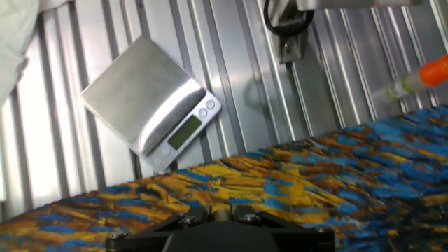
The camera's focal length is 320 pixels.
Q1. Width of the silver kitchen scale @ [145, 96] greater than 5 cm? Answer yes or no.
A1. Yes

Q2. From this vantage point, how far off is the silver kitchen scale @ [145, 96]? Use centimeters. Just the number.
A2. 34.6

